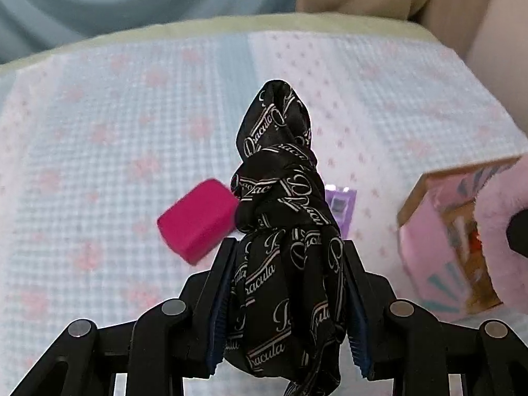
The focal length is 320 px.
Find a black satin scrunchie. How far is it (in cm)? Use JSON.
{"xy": [287, 331], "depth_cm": 8.3}
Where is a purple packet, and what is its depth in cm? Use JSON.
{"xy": [339, 197], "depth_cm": 45.6}
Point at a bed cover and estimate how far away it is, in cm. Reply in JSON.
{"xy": [43, 169], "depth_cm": 43.1}
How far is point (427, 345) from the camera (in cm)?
6.2
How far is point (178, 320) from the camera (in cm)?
7.0
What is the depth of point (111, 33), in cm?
83.7
